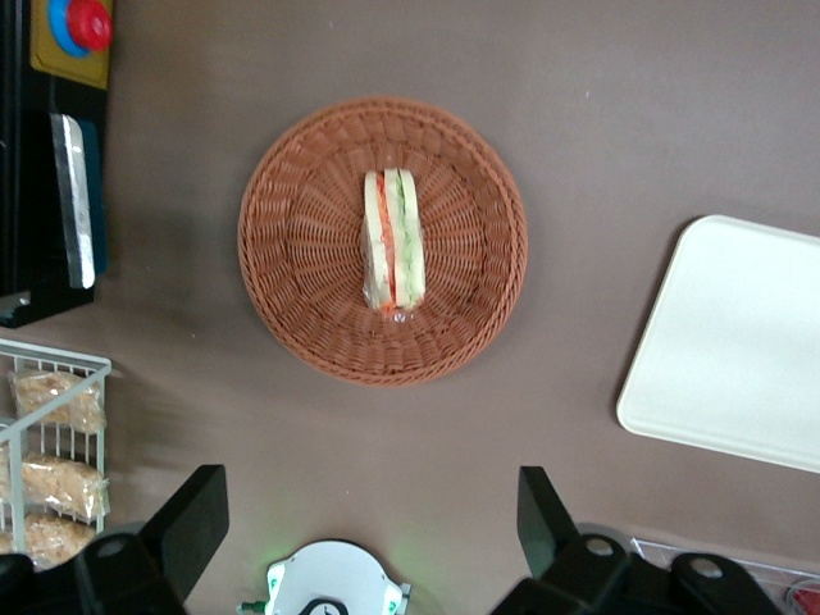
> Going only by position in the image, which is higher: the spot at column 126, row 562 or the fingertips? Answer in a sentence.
The fingertips are higher in the image.
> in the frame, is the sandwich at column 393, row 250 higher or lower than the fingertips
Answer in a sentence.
In the frame, the sandwich at column 393, row 250 appears higher than the fingertips.
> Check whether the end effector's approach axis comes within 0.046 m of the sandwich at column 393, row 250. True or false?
False
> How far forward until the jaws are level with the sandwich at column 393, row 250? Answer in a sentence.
To be level with the sandwich at column 393, row 250, the gripper must still advance 31 cm.
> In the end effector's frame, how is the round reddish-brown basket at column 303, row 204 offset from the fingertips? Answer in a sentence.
Using the gripper's own axes, the move from the fingertips to the round reddish-brown basket at column 303, row 204 is 11 cm to the left, 11 cm up and 40 cm forward.
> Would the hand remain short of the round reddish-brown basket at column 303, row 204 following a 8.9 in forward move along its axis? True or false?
True
